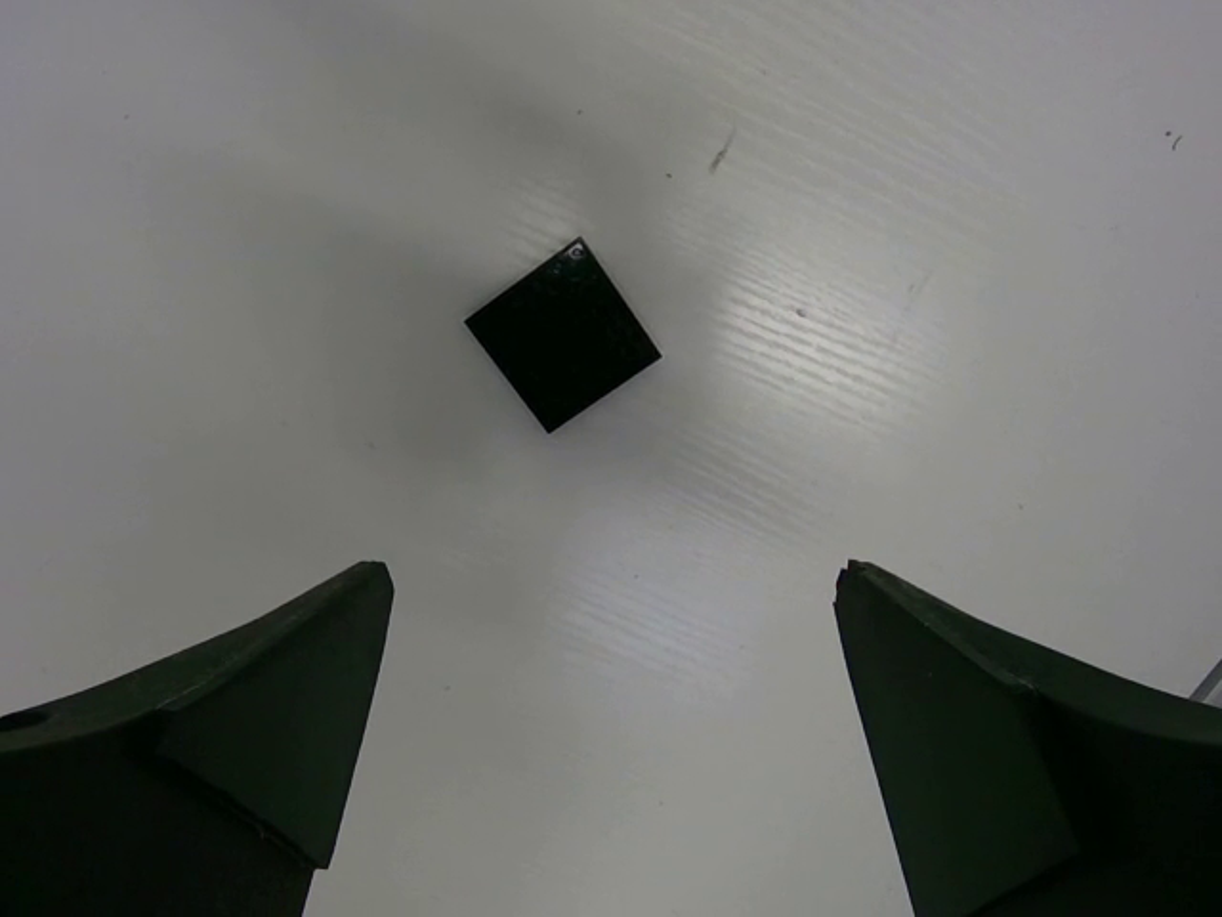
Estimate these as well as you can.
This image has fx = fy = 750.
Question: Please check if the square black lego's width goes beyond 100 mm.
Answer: No.

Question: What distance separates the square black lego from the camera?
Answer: 253 mm, roughly.

